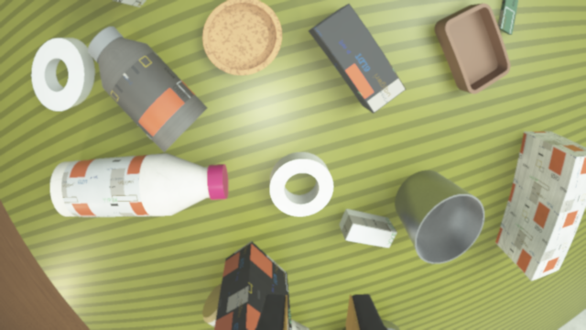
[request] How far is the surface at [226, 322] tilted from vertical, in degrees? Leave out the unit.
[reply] 0
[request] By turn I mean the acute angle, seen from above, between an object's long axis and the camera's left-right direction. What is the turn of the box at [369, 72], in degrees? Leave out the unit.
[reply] 53
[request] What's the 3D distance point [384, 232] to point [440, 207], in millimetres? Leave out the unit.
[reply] 82
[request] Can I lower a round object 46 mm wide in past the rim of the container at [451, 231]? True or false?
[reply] True.
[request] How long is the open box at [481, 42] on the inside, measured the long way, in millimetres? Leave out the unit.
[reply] 67
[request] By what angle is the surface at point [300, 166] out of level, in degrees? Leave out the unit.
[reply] 0
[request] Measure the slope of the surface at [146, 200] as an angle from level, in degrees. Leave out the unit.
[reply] 2
